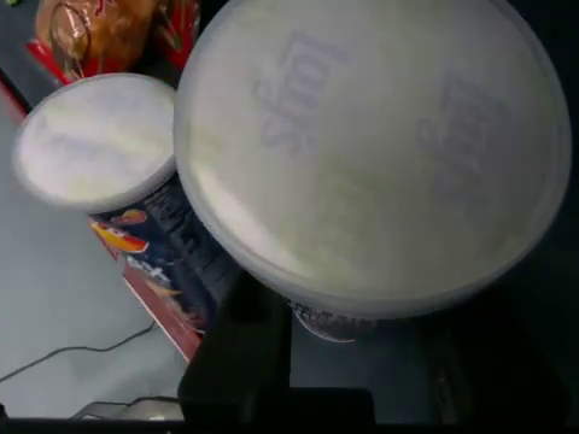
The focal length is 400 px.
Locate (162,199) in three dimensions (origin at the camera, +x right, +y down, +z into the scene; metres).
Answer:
(-0.050, -0.007, 0.162)

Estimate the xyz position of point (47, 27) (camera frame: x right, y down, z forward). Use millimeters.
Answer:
(-272, -215, 469)

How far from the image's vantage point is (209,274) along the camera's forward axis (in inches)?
9.29

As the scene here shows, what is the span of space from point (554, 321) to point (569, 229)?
84mm

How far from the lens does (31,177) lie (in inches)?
6.29

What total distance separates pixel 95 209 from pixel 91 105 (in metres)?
0.051

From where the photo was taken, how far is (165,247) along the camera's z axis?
7.57 inches

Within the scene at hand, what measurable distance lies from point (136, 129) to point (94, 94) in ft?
0.104

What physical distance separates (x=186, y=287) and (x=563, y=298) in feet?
1.035

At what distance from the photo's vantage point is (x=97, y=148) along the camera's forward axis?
0.161 metres

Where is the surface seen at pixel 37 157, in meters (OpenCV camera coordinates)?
(-0.099, -0.024, 0.164)

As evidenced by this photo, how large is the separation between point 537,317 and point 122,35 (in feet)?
1.661

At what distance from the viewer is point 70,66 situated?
46.1 centimetres

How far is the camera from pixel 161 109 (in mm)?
167

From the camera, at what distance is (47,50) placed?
50.6 cm

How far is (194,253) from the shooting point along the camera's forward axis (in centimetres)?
20.9

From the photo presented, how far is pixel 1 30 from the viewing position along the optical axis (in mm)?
574
